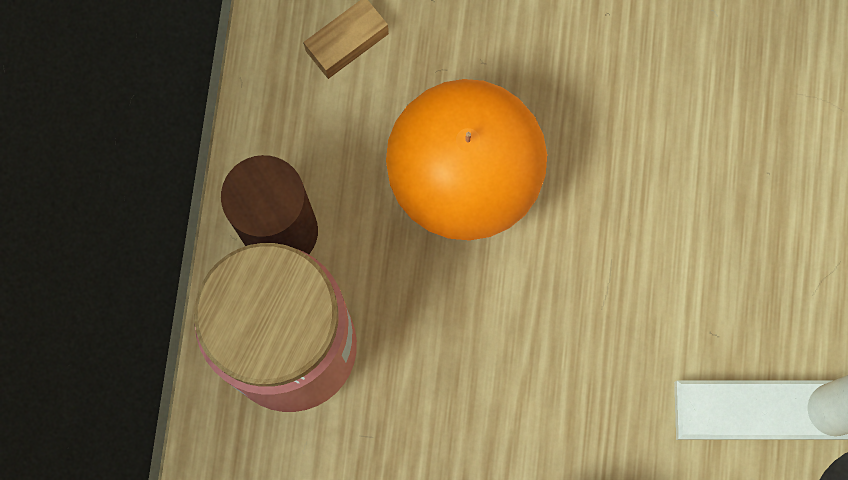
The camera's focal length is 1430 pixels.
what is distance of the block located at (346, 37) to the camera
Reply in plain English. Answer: I'd say 77.6 centimetres.
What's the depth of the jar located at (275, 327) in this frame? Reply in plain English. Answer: I'd estimate 63.8 centimetres.
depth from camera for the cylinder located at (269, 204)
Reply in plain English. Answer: Around 68.9 centimetres.
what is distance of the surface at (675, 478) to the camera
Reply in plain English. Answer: The depth is 74.2 centimetres.
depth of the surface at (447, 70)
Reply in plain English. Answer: Close to 78.7 centimetres.
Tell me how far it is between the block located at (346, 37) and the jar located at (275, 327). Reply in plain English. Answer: Somewhere around 20.4 centimetres.
